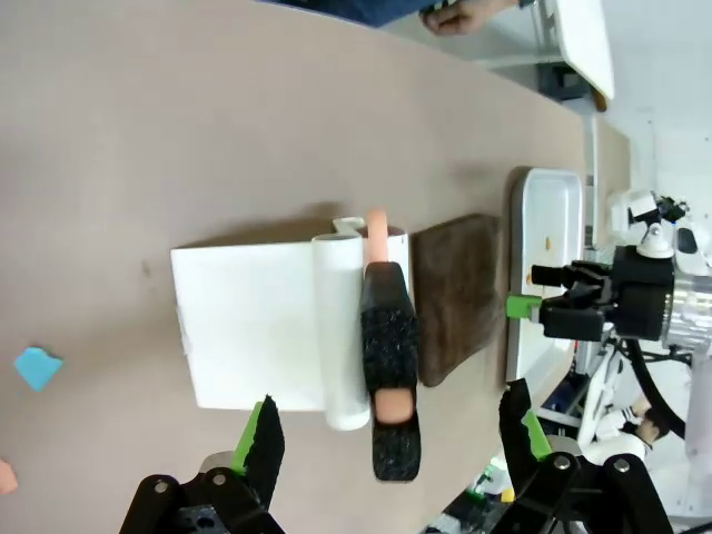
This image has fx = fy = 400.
Q: Is the surface at (x=452, y=89) more than 0.84m from where the picture was taken? (Y/N)
A: N
Q: Estimate how far from the lens the surface at (x=120, y=264) is.
A: 0.199m
Q: I'd like the distance from the camera to the surface at (x=480, y=118).
A: 0.438m
Q: What is the depth value of the surface at (x=296, y=264)?
A: 0.213m
Q: How much is the distance from the surface at (x=452, y=89) to the surface at (x=120, y=264)?
A: 0.358m
Q: Tell me the distance from the camera to the surface at (x=344, y=480).
A: 0.352m
